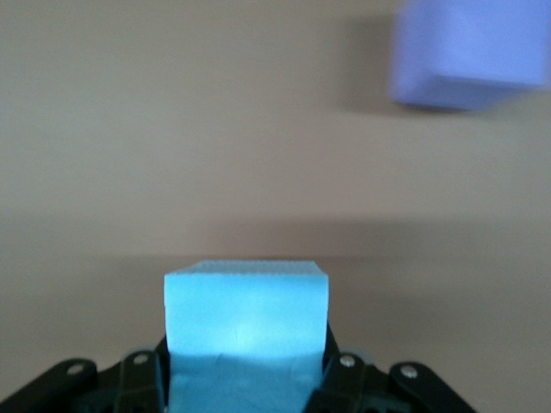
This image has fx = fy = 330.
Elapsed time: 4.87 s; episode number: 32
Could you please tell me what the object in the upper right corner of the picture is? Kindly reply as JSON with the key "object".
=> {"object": "purple block"}
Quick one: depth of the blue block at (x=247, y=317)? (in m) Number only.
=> 0.118
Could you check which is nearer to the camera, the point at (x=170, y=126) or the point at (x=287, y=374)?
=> point at (x=287, y=374)
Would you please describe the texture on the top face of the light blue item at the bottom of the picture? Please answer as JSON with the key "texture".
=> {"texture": "fine, ridged"}
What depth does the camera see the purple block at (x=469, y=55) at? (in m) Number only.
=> 0.166
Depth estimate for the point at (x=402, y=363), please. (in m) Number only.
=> 0.109
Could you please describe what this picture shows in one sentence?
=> A black gripper at the bottom edge holds a light blue block over a plain greyish-beige surface, with a purple block in the upper right corner.
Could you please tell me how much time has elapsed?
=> 4.87 s
